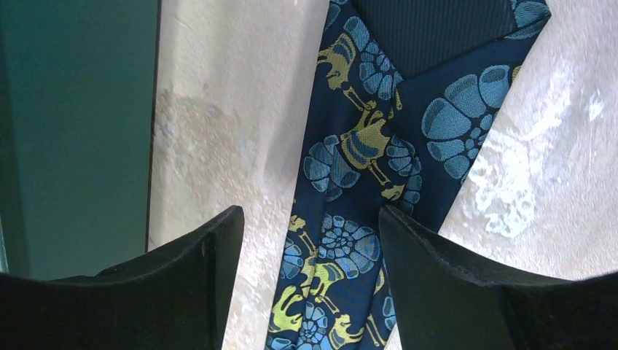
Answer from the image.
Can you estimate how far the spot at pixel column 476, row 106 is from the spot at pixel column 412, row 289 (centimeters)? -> I get 7.8 cm.
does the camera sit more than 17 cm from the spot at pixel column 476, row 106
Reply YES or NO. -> NO
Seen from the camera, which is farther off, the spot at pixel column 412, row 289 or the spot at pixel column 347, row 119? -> My answer is the spot at pixel column 347, row 119.
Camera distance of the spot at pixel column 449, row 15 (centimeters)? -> About 12.2 cm.
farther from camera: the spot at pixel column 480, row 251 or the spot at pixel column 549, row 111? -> It's the spot at pixel column 480, row 251.
